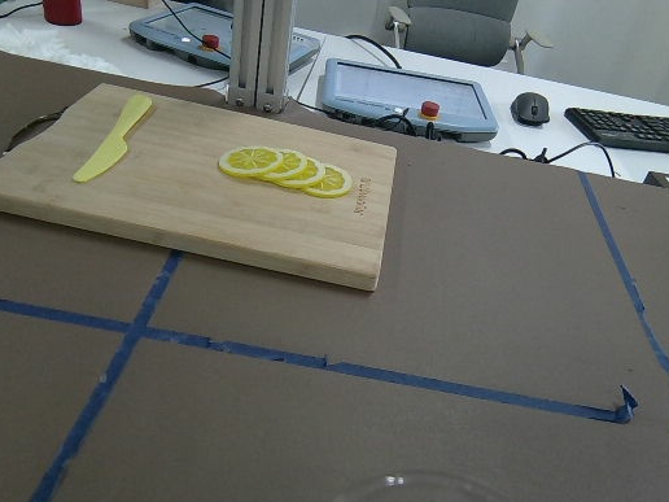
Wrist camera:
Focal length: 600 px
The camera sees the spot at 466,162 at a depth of 27.5 in.
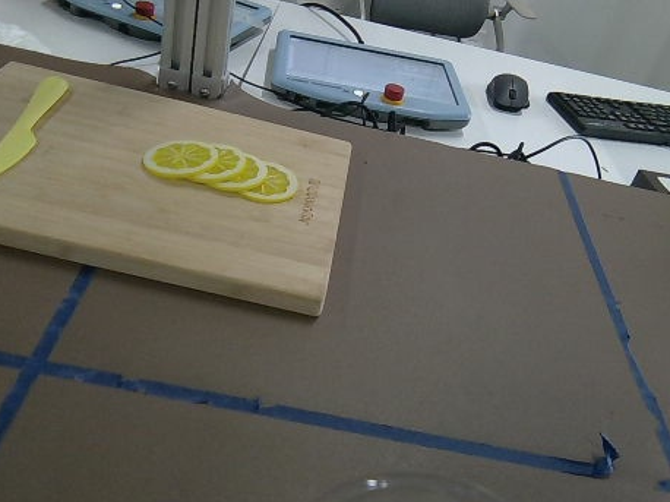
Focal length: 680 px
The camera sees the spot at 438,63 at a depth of 44.6 in.
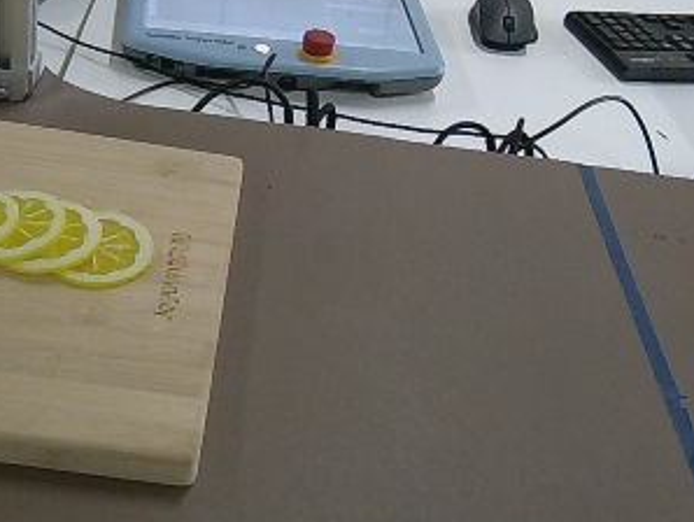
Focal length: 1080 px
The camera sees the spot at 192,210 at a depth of 23.2 in.
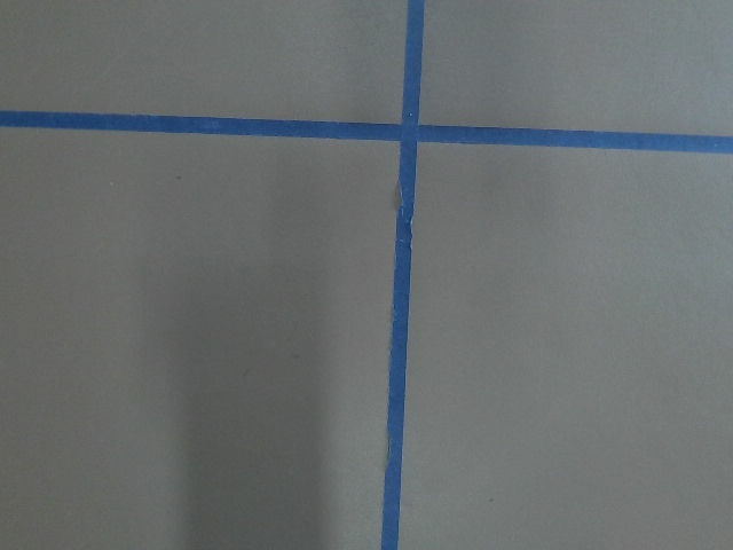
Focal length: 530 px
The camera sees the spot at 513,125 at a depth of 12.6 in.
